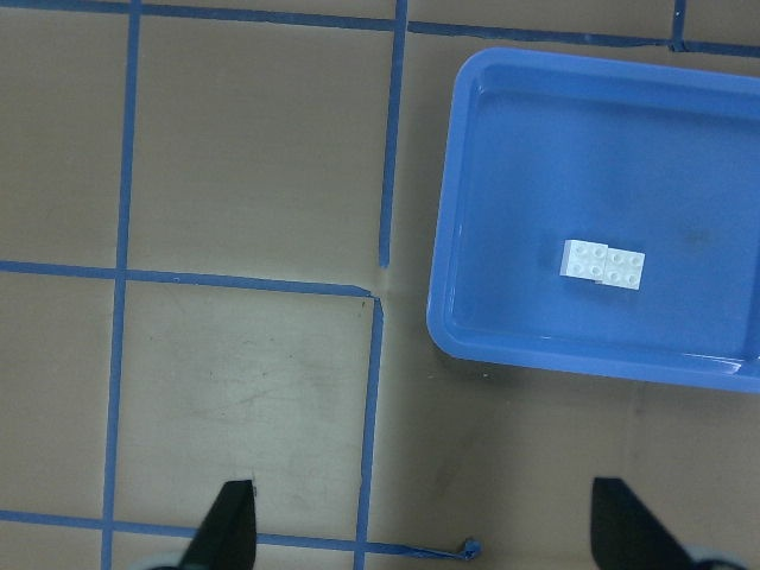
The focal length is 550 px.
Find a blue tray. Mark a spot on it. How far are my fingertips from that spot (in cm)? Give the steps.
Where the fingertips would meet: at (425, 484), depth: about 16.0 cm
Blue tray: at (634, 157), depth: about 49.5 cm
Forward = object depth - fingertip depth = 49.5 - 16.0 = 33.5 cm
Right of the fingertips: about 21.4 cm
Down from the fingertips: about -17.4 cm
Total distance = sqrt(forward^2 + right^2 + down^2) = sqrt(33.5^2 + 21.4^2 + (-17.4)^2) = 43.4 cm
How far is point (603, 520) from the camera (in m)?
0.136
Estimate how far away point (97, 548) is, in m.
0.527
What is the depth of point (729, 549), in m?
0.511
